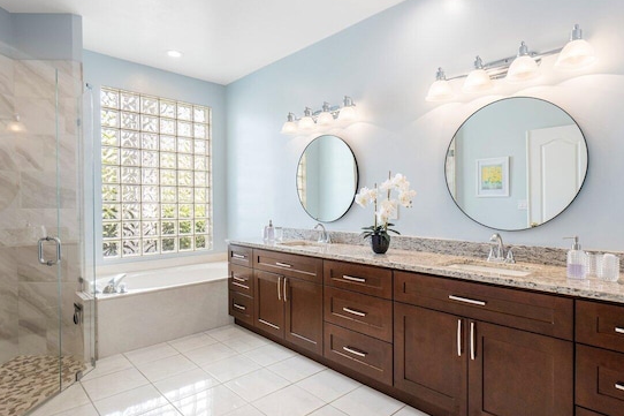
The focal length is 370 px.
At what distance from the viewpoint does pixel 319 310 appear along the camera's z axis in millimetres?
2678

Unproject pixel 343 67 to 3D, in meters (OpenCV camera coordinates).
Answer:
(0.28, -1.23, 3.25)

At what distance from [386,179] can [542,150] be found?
1132 millimetres

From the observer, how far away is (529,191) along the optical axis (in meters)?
2.14

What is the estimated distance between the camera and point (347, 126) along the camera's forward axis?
3.26 metres

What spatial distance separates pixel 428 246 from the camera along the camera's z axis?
262cm

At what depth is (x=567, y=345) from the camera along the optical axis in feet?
4.88

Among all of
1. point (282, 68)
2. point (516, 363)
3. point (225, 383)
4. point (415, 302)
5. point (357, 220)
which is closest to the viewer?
point (516, 363)

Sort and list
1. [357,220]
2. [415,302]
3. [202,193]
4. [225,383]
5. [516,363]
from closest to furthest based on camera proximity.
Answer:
[516,363], [415,302], [225,383], [357,220], [202,193]

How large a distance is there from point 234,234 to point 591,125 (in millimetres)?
3796

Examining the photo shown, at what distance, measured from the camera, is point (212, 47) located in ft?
12.0

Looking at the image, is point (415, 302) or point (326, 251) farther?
point (326, 251)

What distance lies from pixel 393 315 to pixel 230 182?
311cm

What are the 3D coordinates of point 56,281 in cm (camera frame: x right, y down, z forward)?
(-188, 55, 284)

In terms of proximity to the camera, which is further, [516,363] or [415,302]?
[415,302]

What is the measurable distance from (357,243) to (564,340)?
5.94 feet

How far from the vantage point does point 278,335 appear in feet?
10.1

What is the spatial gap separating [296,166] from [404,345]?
217 cm

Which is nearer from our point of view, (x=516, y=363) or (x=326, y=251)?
(x=516, y=363)

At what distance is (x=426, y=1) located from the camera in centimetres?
262

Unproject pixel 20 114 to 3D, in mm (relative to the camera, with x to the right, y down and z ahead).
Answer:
(-2220, -711, 2954)

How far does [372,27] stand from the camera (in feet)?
9.84

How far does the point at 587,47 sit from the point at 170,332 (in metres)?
3.63
